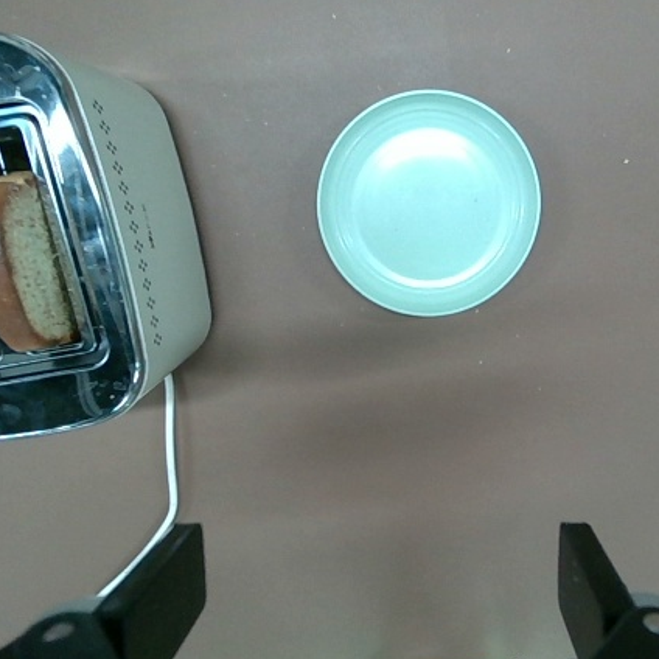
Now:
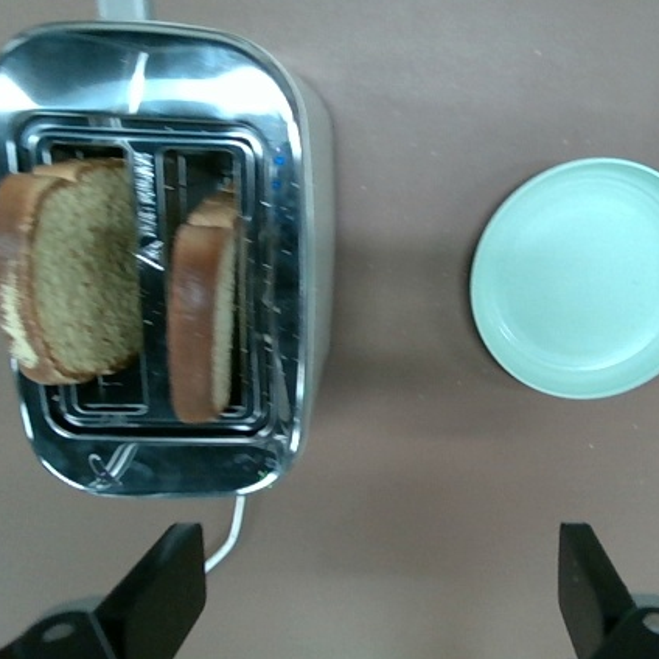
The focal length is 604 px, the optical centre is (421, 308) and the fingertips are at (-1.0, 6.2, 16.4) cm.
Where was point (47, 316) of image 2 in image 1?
out of view
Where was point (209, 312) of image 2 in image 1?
[3, 247]
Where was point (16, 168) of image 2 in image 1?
out of view
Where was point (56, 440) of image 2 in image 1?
out of view
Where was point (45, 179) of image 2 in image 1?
out of view
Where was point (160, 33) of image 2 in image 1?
out of view
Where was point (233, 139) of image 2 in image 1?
[17, 115]
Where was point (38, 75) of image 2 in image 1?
out of view
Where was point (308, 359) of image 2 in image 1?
[128, 290]
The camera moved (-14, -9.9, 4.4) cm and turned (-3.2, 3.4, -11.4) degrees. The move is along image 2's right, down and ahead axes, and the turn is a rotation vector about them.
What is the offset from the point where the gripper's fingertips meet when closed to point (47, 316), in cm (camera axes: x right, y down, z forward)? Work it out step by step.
In image 1: out of view, so can't triangulate
Depth by eye ≈ 26.2 cm
Right of the camera ≈ -16.4 cm
Down from the camera ≈ 0.4 cm
From the fingertips = (right, down, depth) - fingertips = (-16.4, 0.4, 26.2) - (-1.0, 6.2, 16.4) = (-15.4, -5.8, 9.8) cm
Would the fingertips close on that exact spot? no
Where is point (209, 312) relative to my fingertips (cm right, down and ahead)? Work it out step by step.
In image 1: (3, 247)
Lens distortion: small
Without the rotation = (3, 247) rotated by (3.2, -3.4, 11.4) degrees = (-32, 119)
Parallax in x = -32 - 209 = -241 px
Pixels from centre = -32 - 421 = -453 px
Depth = (focal length · move right - pixels from centre · move ahead) / parallax = (604 · (-14) - (-453) · 4.4) / (-241) = (-8456 - (-1993.2)) / (-241) = -6462.8 / (-241) = 26.8 cm
Right of the camera = (x - centre x) · depth / focal length = (209 - 421) · 26.8 / 604 = -9.4 cm
Down from the camera = (y - centre y) · depth / focal length = (312 - 308) · 26.8 / 604 = 0.2 cm
From the fingertips = (right, down, depth) - fingertips = (-9.4, 0.2, 26.8) - (-1.0, 6.2, 16.4) = (-8.4, -6.0, 10.4) cm
Would the fingertips close on that exact spot? no
